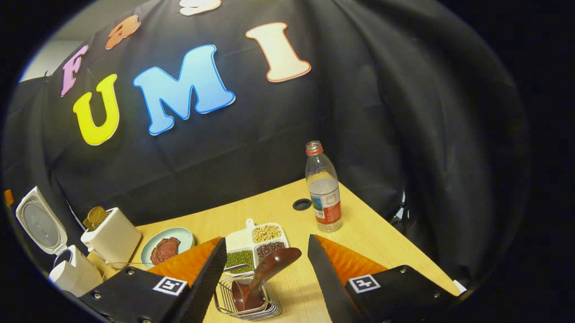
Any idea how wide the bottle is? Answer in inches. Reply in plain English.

A grasp on the bottle requires a jaw opening of about 2.2in.

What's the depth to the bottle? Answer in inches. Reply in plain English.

From the lens, the bottle is about 11.7in away.

